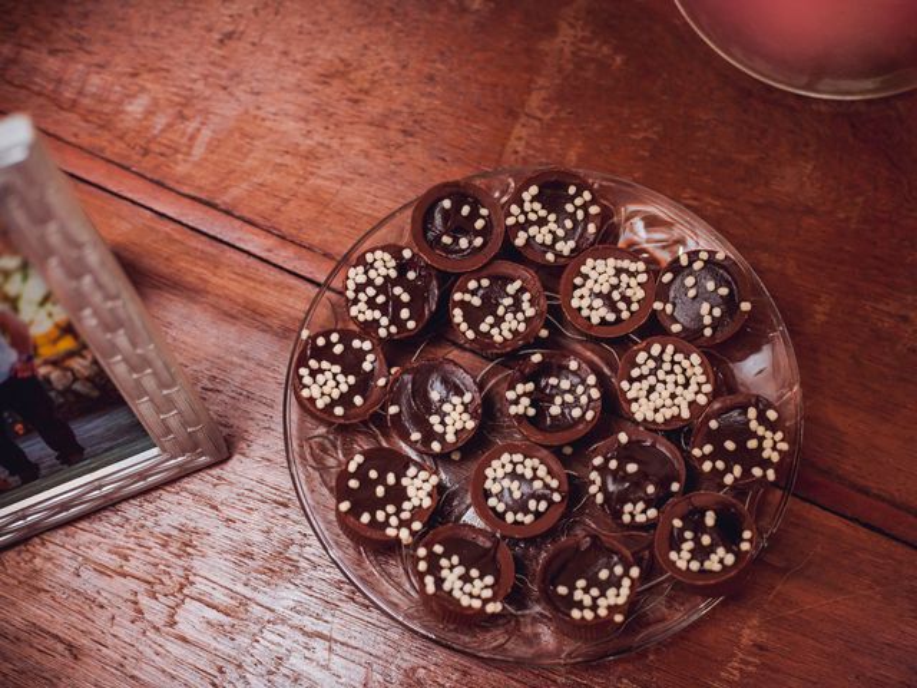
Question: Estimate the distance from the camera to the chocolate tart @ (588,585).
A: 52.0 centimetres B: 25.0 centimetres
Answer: A

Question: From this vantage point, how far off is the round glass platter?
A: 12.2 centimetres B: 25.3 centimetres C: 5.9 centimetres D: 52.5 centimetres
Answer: D

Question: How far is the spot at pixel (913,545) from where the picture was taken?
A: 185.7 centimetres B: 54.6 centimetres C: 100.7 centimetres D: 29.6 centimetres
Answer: B

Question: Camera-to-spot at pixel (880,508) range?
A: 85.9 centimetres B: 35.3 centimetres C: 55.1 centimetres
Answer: C

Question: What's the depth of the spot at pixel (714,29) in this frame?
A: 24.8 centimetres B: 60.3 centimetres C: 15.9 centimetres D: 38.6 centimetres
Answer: B

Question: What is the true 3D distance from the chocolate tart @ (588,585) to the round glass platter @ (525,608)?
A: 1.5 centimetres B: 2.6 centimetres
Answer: B

